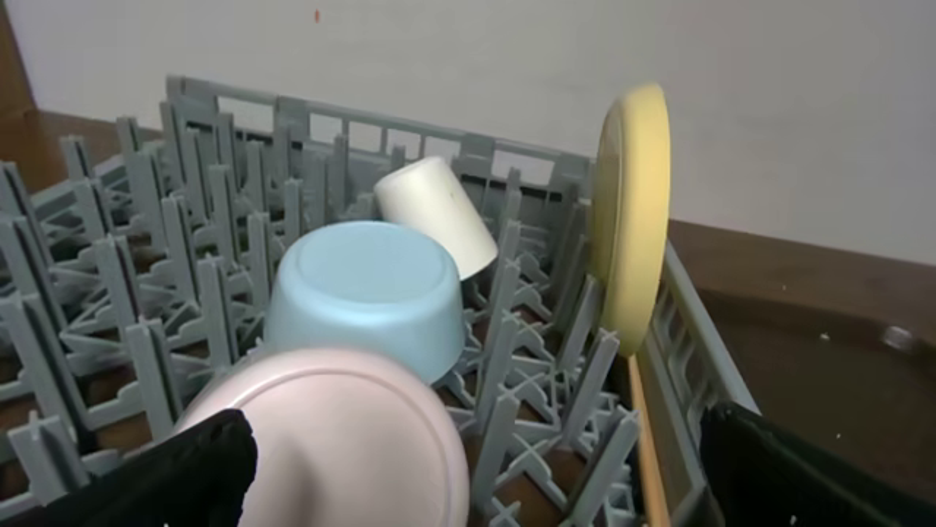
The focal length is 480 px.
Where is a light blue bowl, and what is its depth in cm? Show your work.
Position in the image: (369, 286)
Opposite edges: (277, 276), (460, 313)
Span in pixels = sqrt((460 - 277)^2 + (313 - 276)^2) = 187 px
True span: about 9.9 cm
Depth = focal length * true span / span in pixels = 480 * 9.9 / 187 = 25.4 cm
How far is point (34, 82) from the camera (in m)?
0.576
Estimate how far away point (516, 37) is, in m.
0.517
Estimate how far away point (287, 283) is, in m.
0.240
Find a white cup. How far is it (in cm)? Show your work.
Position in the image: (424, 199)
Opposite edges: (402, 167), (469, 278)
Span in pixels = sqrt((469 - 402)^2 + (278 - 167)^2) = 130 px
True span: about 9.2 cm
Depth = focal length * true span / span in pixels = 480 * 9.2 / 130 = 34.0 cm
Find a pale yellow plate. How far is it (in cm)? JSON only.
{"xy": [632, 176], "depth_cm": 25.1}
